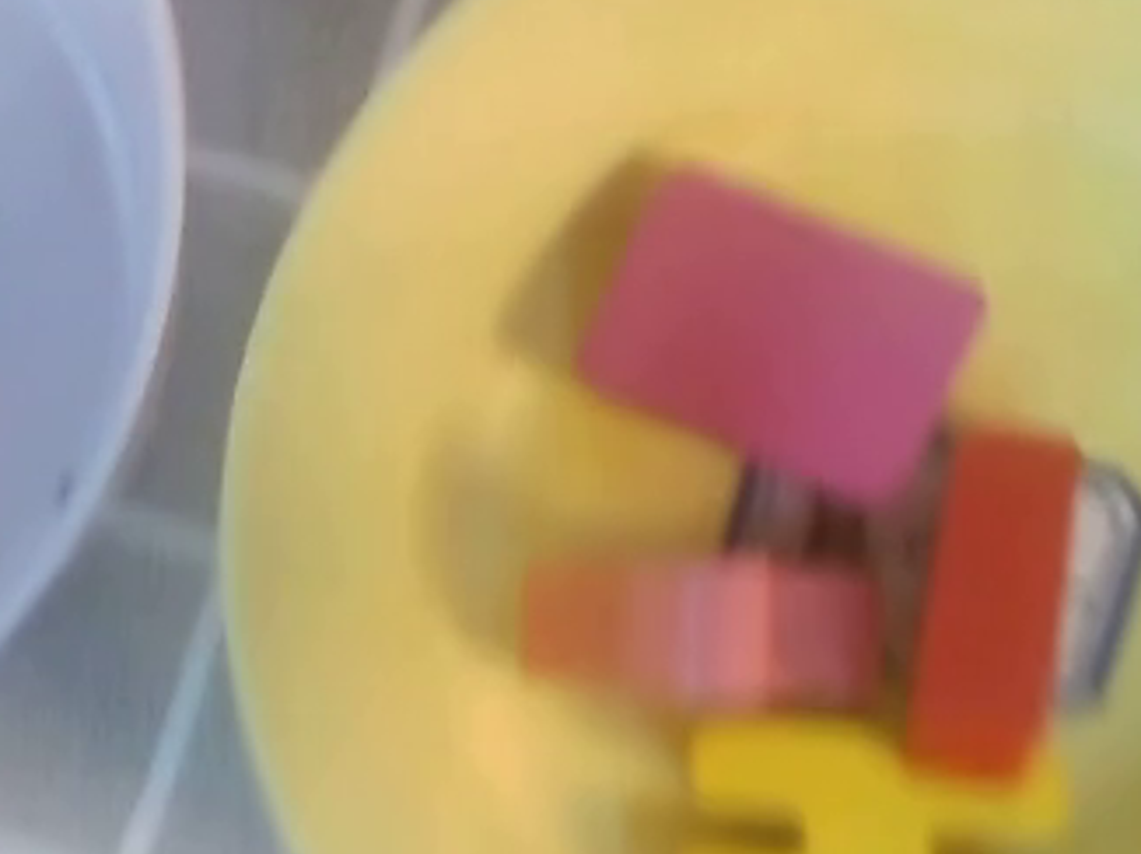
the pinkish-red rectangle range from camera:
19.7 centimetres
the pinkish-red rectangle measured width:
2.2 centimetres
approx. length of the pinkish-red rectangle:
3.2 centimetres
